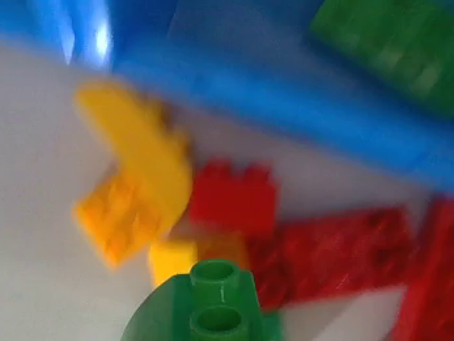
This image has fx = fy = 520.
Which side edge of the image is the green brick @ [433, 51] not close to, left or right?
Left
To crop away whatever lies beyond the green brick @ [433, 51], on the side opposite the red lego @ [229, 200], which edge of the image would you trim, right or left?
Right
If fog creeps into the image from the bottom edge, which of the red lego @ [229, 200] or the green brick @ [433, 51] is swallowed first?
The red lego
